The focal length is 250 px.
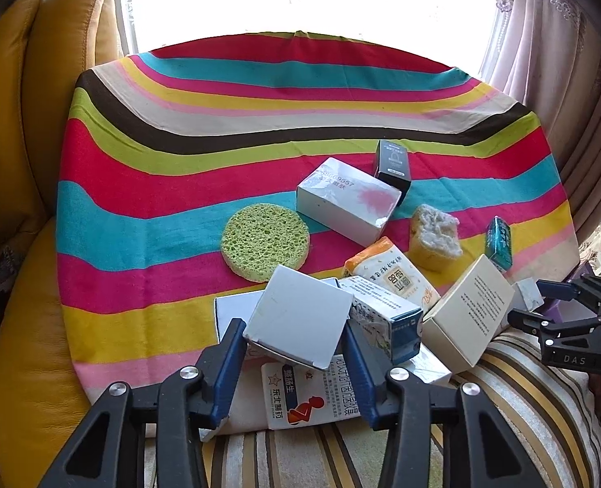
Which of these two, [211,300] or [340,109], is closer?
[211,300]

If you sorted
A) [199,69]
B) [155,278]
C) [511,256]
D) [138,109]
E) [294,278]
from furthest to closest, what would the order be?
[199,69]
[138,109]
[511,256]
[155,278]
[294,278]

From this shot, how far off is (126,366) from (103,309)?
0.057m

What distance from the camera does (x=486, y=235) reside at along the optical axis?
26.6 centimetres

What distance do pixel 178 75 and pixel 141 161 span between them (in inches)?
9.92

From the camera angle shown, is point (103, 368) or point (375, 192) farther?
point (375, 192)

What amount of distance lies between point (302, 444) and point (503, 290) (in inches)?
7.68

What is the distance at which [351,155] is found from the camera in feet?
1.116

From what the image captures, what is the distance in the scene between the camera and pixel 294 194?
0.276m

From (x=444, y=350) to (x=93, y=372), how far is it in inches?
10.55

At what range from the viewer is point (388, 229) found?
0.838 feet

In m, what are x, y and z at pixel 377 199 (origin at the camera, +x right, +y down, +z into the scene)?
(0.073, -0.042, 0.230)

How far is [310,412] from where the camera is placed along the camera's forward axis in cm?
11.7

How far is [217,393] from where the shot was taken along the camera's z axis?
6.8 centimetres

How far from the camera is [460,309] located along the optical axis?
0.149m

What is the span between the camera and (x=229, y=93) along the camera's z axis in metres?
0.408

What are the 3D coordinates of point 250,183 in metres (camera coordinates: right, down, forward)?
(-0.058, -0.070, 0.284)

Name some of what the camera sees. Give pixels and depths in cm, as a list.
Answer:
- red logo (301, 410): 11.7 cm
- green sponge (265, 242): 21.6 cm
- blue-and-white carton (383, 320): 12.4 cm
- small white box (297, 320): 10.4 cm
- striped cloth (174, 139): 30.9 cm
